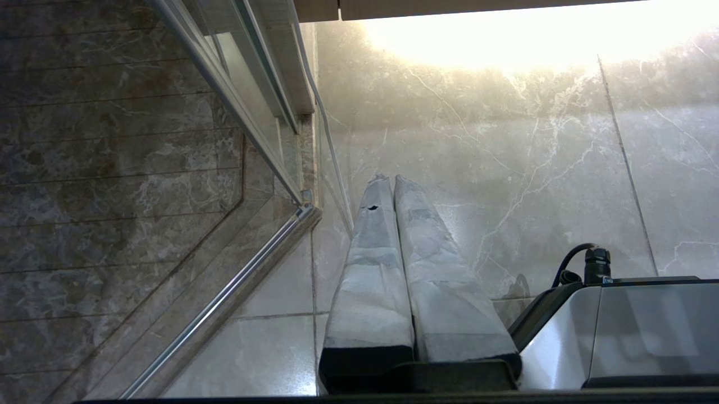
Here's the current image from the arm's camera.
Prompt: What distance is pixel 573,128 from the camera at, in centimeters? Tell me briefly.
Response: The estimated depth of pixel 573,128 from the camera is 67.2 centimeters.

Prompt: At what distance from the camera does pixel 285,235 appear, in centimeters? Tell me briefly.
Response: Measured from the camera, pixel 285,235 is 56.4 centimeters away.

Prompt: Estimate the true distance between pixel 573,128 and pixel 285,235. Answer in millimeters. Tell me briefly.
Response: Measured in 3D, the distance from pixel 573,128 to pixel 285,235 is 568 millimeters.

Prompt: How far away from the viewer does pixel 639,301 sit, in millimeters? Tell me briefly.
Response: From the lens, pixel 639,301 is about 363 millimeters away.

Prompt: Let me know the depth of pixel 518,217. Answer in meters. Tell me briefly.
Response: The depth of pixel 518,217 is 0.623 meters.

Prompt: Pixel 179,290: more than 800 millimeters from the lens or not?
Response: no

